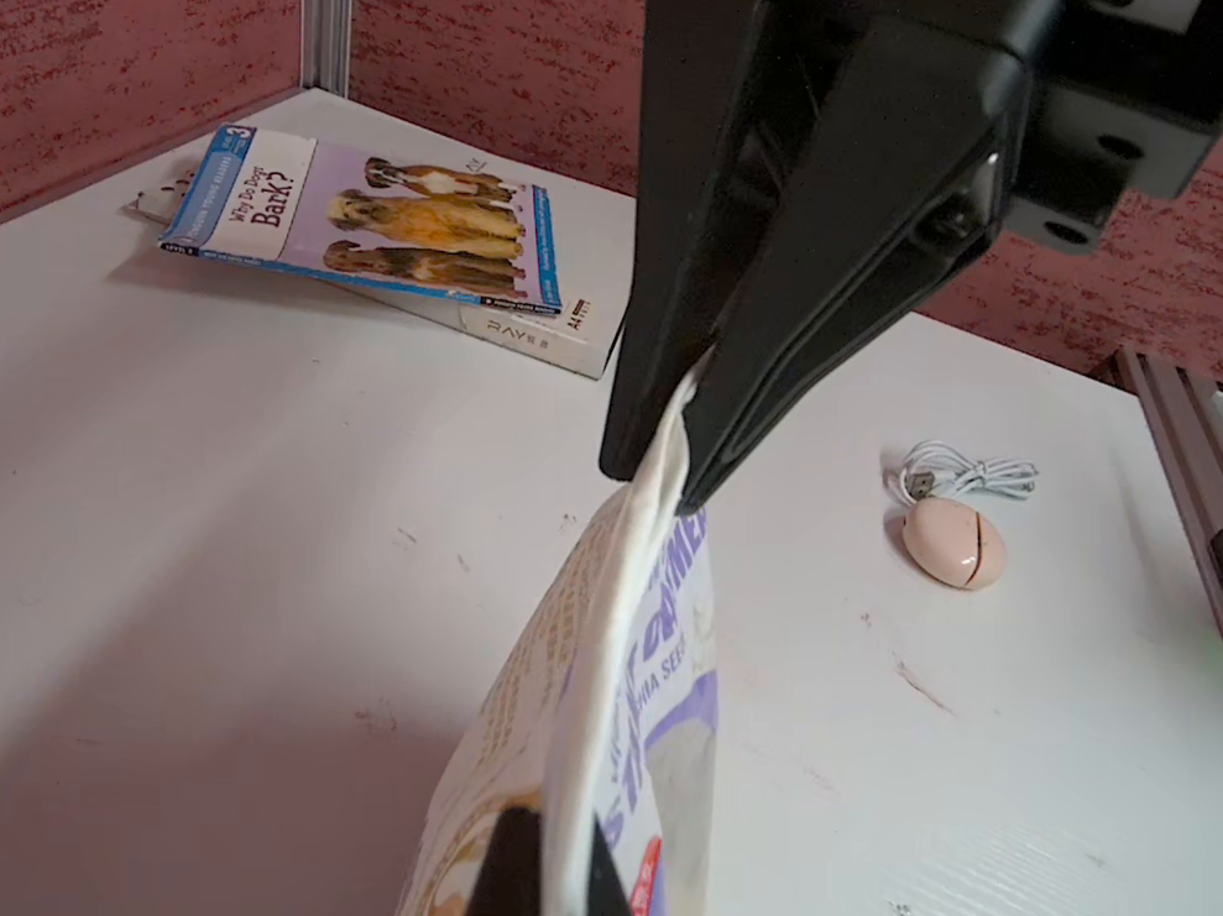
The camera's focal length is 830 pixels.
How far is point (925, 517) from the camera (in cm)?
43.1
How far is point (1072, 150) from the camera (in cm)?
14.2
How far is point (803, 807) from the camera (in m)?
0.314
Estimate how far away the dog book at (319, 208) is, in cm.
50.9
